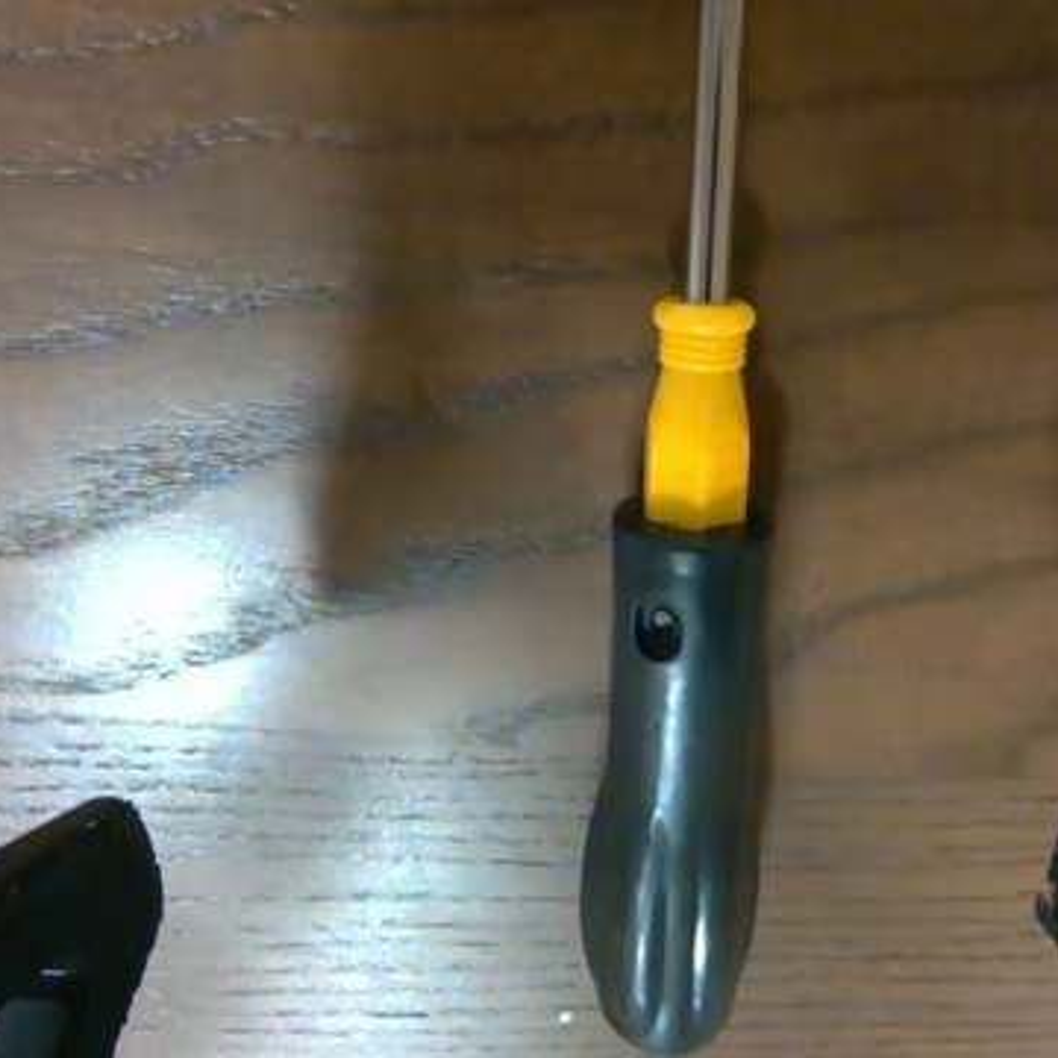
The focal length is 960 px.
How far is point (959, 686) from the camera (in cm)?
12.7
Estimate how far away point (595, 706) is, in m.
0.128
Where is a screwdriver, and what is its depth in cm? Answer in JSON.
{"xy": [668, 865], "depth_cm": 11.4}
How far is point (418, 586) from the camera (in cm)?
12.1
